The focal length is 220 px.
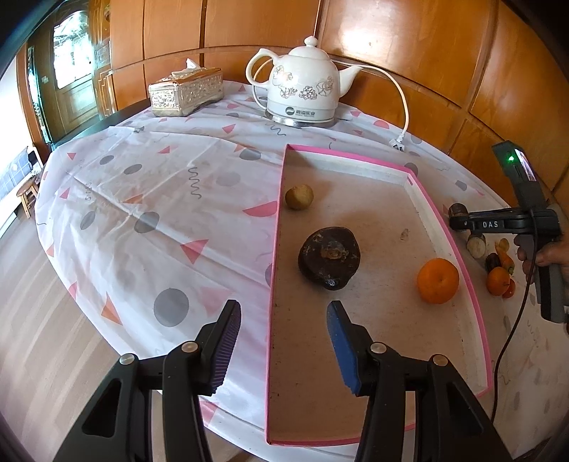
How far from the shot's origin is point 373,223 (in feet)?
0.733

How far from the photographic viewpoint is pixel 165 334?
13.7cm

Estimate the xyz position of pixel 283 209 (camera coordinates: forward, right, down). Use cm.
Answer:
(21.9, 0.1, -3.9)

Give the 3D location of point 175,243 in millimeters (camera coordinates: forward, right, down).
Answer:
(182, -97, -4)

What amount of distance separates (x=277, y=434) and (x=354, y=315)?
0.104m

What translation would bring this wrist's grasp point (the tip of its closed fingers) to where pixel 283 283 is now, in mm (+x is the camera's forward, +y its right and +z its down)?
(37, 1, -7)

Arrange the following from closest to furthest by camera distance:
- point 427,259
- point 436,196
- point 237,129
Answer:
point 427,259 < point 436,196 < point 237,129

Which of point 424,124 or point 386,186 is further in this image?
point 424,124

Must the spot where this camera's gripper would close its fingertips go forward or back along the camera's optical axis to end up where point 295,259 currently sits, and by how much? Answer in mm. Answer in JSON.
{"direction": "forward", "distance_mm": 53}

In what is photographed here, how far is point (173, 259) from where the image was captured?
0.172 meters

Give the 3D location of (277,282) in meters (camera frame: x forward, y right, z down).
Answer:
(0.168, -0.004, 0.027)

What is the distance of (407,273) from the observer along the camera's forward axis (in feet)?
0.613

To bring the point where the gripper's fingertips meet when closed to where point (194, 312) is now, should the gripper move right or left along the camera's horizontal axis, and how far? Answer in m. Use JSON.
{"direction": "left", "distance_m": 0.065}

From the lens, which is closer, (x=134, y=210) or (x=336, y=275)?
(x=336, y=275)

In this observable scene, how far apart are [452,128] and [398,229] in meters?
0.393

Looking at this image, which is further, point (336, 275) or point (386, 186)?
point (386, 186)

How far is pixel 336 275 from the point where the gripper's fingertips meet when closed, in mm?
47

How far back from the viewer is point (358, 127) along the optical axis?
1.397 ft

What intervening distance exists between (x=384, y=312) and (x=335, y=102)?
39.9 centimetres

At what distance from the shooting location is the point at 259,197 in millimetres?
234

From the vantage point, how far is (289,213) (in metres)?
0.216

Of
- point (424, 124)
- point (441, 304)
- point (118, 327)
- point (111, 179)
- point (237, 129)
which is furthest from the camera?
point (424, 124)

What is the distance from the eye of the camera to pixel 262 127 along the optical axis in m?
0.343

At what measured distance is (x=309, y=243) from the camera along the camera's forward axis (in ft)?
0.540

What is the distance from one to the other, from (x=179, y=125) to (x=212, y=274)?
0.355 meters

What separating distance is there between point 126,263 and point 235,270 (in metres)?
0.107

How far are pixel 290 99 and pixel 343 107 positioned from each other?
171 mm
